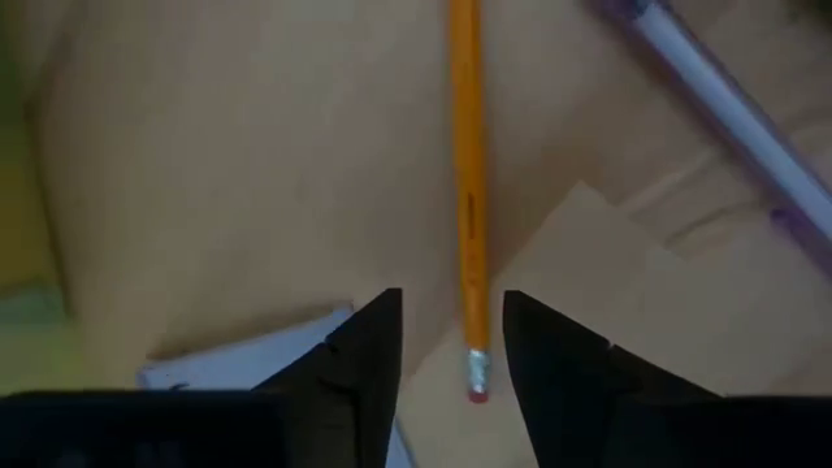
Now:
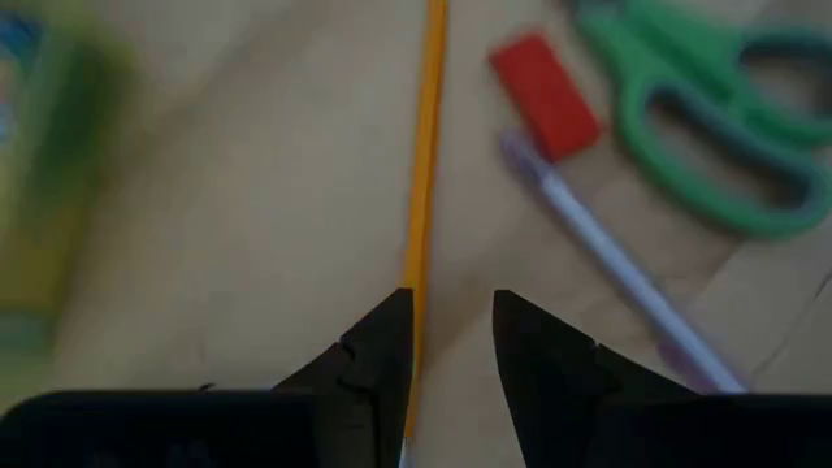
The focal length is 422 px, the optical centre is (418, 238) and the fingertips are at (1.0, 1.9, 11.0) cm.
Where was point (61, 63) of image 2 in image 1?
out of view
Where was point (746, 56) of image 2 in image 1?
out of view
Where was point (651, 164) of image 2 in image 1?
out of view
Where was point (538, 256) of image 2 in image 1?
[630, 120]
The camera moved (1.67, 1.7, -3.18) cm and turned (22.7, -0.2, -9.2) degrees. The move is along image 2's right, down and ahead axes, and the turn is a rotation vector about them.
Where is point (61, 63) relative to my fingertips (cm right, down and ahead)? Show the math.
In image 1: out of view, so can't triangulate
Depth by eye: about 14.1 cm
Right of the camera: about -12.1 cm
Down from the camera: about -5.9 cm
Offset = (right, down, depth) - fingertips = (-12.1, -5.9, 14.1) - (1.0, 1.9, 11.0) = (-13.1, -7.8, 3.1) cm
Between the fingers? no
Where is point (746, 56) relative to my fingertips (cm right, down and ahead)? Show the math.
In image 1: out of view, so can't triangulate
Depth by eye: about 15.1 cm
Right of the camera: about 11.9 cm
Down from the camera: about -6.6 cm
Offset = (right, down, depth) - fingertips = (11.9, -6.6, 15.1) - (1.0, 1.9, 11.0) = (10.9, -8.5, 4.1) cm
Between the fingers? no
